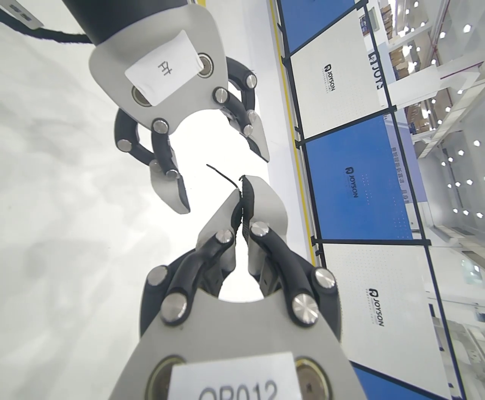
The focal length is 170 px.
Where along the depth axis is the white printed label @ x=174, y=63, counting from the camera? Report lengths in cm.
Roughly 9.3cm.
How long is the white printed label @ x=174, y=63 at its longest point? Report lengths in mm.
Roughly 38mm.
